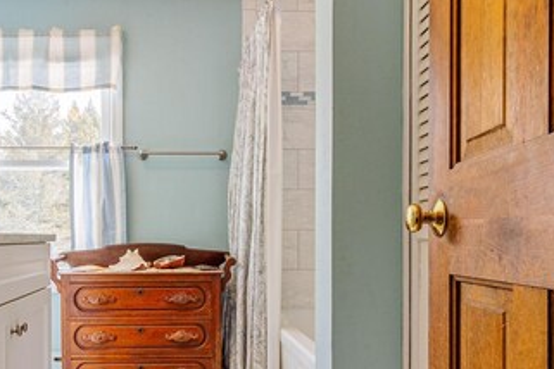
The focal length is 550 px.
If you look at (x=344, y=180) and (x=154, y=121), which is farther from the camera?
(x=154, y=121)

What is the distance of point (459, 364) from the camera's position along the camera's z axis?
35.1 inches

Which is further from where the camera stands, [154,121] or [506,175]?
[154,121]

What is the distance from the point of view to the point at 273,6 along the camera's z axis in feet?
9.06

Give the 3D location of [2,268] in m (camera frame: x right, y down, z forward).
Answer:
(-0.79, 0.24, 1.46)

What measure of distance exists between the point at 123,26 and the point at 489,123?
285 centimetres

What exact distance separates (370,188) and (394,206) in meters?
0.08

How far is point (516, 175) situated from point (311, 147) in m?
2.62

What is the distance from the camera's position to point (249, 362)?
2.72 meters

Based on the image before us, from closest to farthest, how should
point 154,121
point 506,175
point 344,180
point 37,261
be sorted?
point 506,175, point 344,180, point 37,261, point 154,121

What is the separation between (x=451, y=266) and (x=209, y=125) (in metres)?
2.55

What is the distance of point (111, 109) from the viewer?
10.4 feet

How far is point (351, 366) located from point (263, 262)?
1.29 m

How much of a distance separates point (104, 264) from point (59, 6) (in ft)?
5.12

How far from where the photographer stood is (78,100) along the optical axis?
3179 millimetres

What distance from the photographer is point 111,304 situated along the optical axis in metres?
2.64

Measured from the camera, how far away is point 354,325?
4.89 feet

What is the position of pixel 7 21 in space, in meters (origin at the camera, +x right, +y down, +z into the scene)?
(-1.59, -0.97, 3.15)

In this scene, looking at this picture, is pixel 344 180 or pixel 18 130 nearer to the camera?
pixel 344 180

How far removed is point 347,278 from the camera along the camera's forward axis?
1.50 meters

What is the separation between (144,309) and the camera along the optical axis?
267 cm

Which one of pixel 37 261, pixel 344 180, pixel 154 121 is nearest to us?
pixel 344 180

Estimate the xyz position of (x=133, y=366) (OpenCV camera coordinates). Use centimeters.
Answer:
(-72, 93, 263)
